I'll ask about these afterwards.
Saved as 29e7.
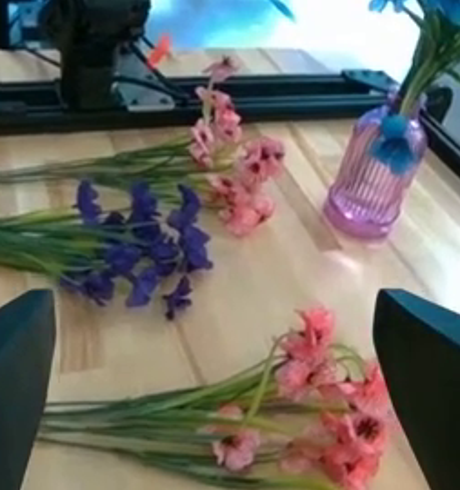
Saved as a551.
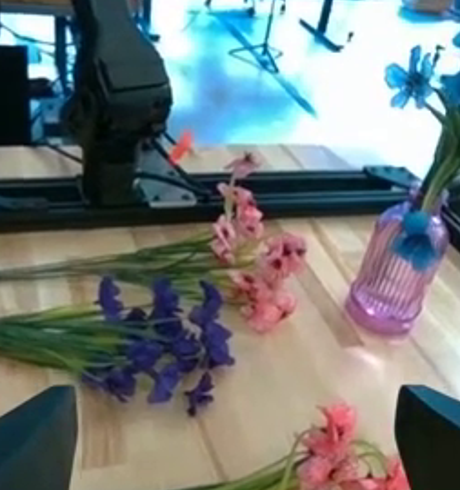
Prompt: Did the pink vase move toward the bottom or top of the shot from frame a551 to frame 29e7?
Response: Top.

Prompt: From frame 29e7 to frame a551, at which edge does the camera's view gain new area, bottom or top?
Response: Top.

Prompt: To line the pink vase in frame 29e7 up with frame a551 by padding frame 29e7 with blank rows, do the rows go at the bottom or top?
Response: Top.

